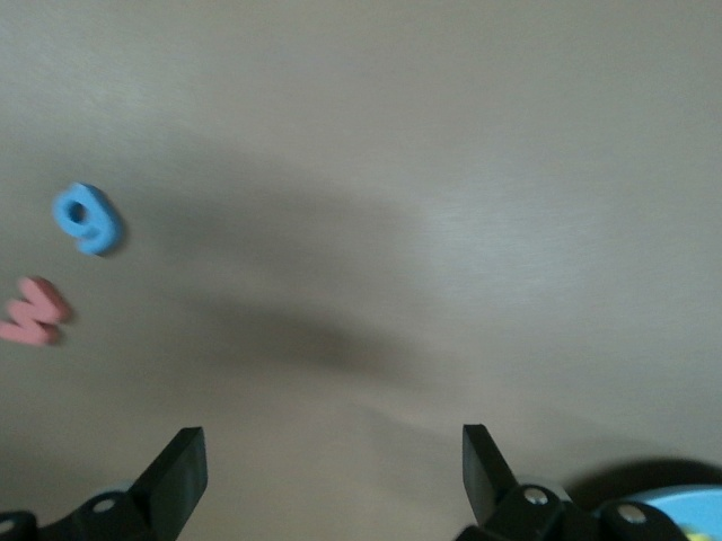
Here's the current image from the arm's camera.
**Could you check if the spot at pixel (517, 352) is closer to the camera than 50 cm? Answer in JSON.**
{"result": true}

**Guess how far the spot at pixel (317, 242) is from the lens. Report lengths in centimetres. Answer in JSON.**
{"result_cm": 22.6}

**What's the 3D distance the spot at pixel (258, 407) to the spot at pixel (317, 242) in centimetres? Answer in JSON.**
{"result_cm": 9.5}

